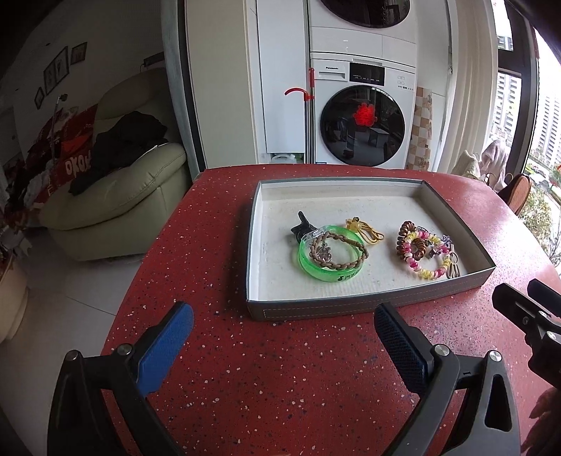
| depth to the speckled red tabletop seen at (281,387) (cm) | 14.0 |
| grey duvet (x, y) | no grey duvet in this image |
| measured depth of the spot at (257,263) (cm) | 24.1 |
| viewer distance to the spot at (303,423) (cm) | 11.4 |
| shallow grey-walled tray (x, y) | (351,304) |
